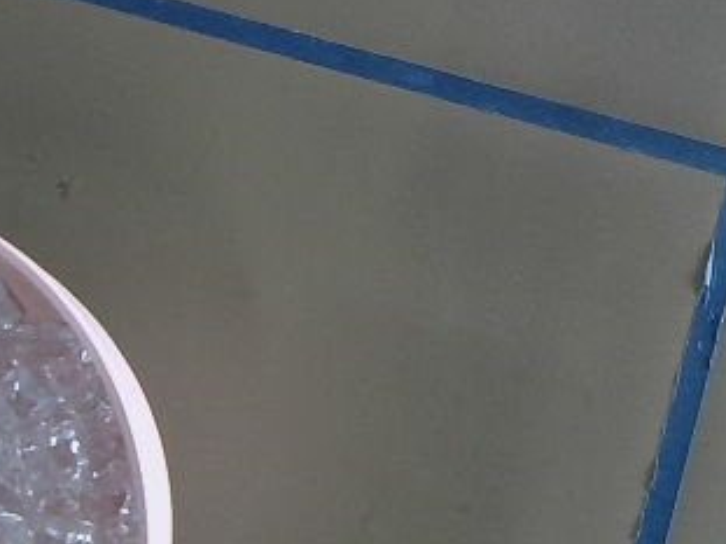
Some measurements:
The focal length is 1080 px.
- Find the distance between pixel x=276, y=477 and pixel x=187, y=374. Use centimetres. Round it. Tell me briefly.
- About 5 centimetres apart.
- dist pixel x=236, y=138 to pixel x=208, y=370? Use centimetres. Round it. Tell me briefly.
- Close to 8 centimetres.
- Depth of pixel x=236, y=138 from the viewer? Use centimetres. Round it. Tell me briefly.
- Roughly 40 centimetres.
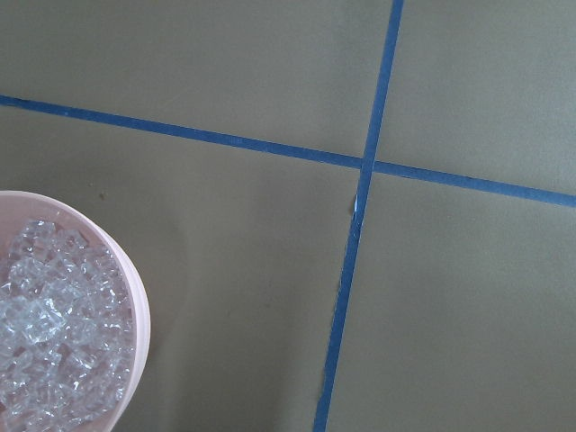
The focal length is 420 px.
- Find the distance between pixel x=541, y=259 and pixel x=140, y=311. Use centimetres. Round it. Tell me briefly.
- About 32 centimetres apart.
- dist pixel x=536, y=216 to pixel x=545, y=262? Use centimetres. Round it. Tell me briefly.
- Close to 4 centimetres.
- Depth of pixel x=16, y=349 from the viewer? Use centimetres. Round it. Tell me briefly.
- Roughly 32 centimetres.
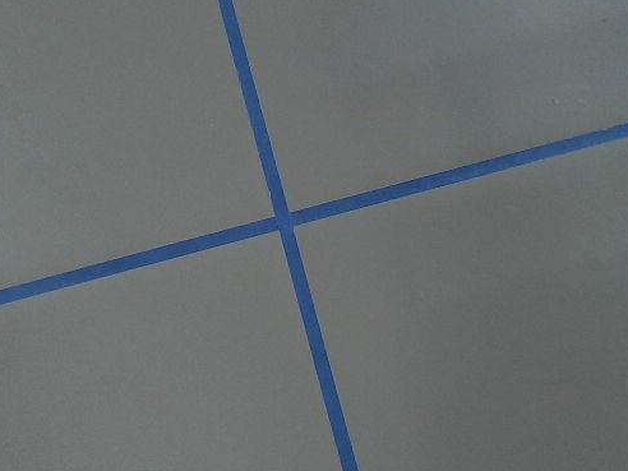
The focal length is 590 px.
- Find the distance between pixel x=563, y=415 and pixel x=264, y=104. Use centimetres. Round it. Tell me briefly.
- About 30 centimetres apart.
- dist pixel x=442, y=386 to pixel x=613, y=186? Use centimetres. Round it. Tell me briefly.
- Close to 18 centimetres.
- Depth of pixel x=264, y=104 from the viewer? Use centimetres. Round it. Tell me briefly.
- Roughly 42 centimetres.
